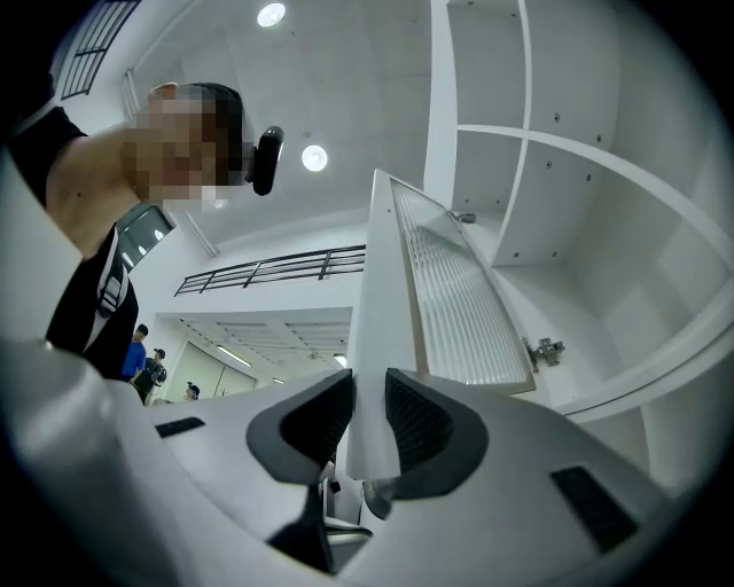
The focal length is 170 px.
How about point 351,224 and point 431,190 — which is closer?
point 431,190

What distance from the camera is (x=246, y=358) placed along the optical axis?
425.0cm

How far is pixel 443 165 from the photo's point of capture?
45.58 inches

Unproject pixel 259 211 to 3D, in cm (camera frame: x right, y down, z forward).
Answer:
(-278.0, -201.0, 381.5)

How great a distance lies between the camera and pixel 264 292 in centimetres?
227.4

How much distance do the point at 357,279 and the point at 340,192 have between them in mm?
2676

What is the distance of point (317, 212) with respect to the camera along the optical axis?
396.2cm

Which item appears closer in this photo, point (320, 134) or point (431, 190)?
point (431, 190)

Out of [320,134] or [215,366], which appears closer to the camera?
[320,134]

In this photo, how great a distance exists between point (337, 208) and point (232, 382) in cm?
610.7

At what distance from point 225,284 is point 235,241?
171.8 centimetres

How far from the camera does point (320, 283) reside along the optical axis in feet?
7.073

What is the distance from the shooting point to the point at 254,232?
4168 millimetres

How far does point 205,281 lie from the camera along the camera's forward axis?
3352mm

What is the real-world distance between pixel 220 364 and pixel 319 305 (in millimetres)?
5078

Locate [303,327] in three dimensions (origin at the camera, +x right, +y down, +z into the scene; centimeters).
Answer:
(-110.2, 64.0, 281.4)

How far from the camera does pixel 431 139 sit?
1.303 m
